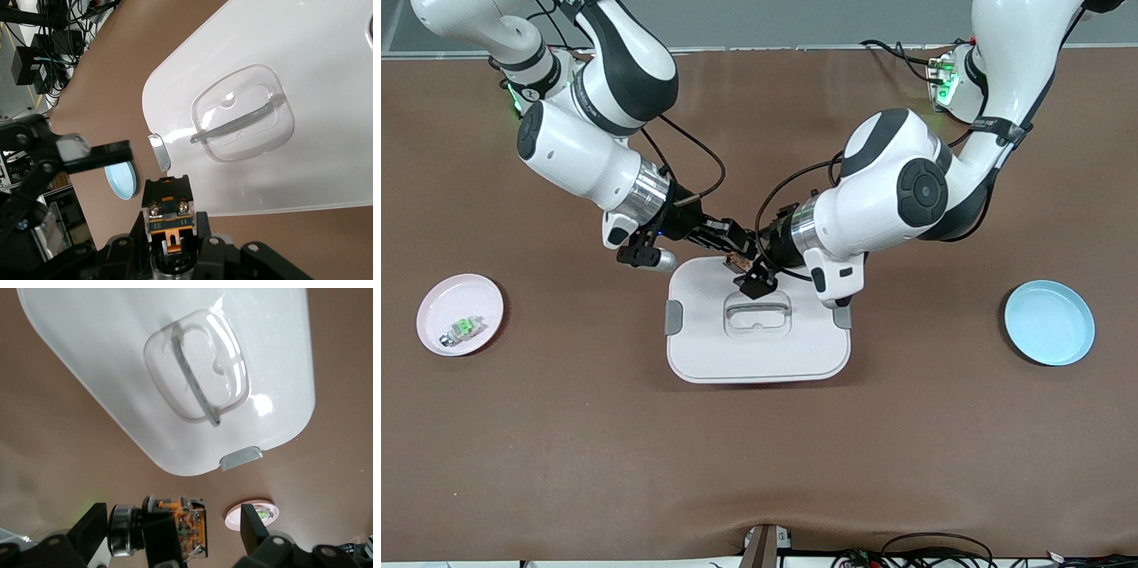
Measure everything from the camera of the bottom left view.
What three-part shift, in the hand's frame, reaches the switch at pixel [189, 525], in millimetres?
right 11, down 7 and forward 0

